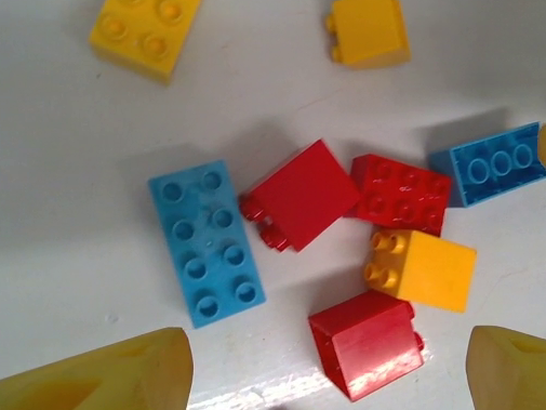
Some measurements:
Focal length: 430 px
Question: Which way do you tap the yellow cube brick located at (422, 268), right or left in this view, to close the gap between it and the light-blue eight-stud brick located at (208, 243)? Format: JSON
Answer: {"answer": "left"}

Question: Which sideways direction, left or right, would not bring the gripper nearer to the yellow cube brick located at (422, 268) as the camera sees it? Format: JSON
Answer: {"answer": "left"}

